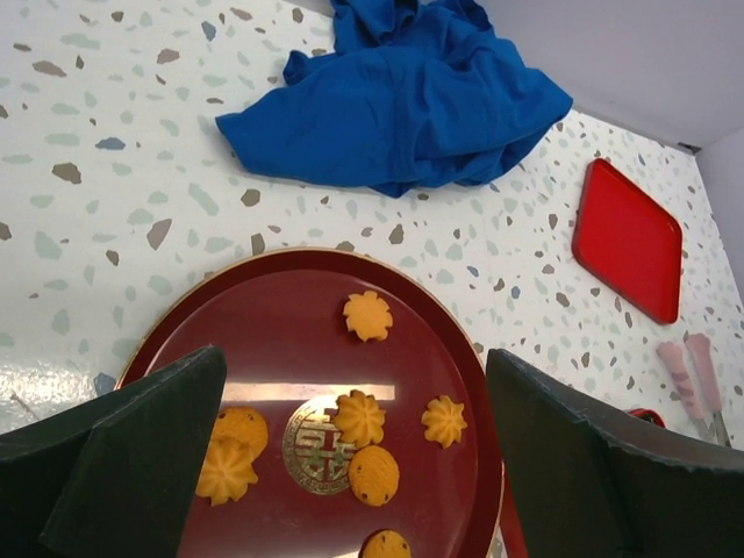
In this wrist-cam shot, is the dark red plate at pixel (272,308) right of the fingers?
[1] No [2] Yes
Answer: [1] No
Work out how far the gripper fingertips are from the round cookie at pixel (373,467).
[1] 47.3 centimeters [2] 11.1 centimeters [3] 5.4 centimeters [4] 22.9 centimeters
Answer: [4] 22.9 centimeters
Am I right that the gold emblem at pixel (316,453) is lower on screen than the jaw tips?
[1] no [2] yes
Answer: [2] yes
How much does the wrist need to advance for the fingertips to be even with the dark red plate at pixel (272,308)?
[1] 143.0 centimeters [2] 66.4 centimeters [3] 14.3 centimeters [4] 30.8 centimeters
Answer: [3] 14.3 centimeters
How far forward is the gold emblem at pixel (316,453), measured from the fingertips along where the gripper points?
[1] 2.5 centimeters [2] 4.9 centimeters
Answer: [2] 4.9 centimeters
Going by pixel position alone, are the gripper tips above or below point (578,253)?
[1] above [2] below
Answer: [2] below
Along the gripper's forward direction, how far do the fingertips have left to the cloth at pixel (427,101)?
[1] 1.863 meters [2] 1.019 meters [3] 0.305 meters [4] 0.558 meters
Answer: [3] 0.305 meters
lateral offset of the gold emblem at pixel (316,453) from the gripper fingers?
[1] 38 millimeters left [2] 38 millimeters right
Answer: [1] 38 millimeters left
